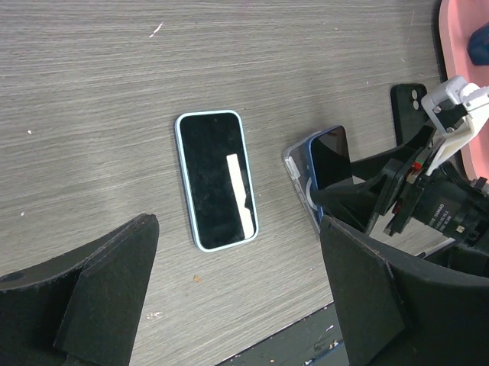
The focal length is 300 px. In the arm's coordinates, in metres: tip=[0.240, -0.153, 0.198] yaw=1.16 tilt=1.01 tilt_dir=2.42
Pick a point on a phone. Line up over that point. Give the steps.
Phone: pixel (211, 146)
Going straight down, the gripper lands at: (164, 212)
Gap right in the picture: about 0.047 m
Gap up in the picture: about 0.071 m
Picture right, in the arm's axes = (cos(yaw), sin(yaw)) = (cos(1.16), sin(1.16)) = (0.399, 0.917)
Picture up, in the arm's axes = (-sin(yaw), cos(yaw)) = (-0.917, 0.399)
Move = gap right * picture right + gap up * picture up = 0.047 * (0.399, 0.917) + 0.071 * (-0.917, 0.399) = (-0.046, 0.071) m
New position = tip + move = (0.240, -0.153) + (-0.046, 0.071) = (0.194, -0.082) m
Length of the move = sqrt((-0.046)^2 + 0.071^2) = 0.085 m
Lined up before moving (within 0.02 m)? 0.085 >= 0.02, so no
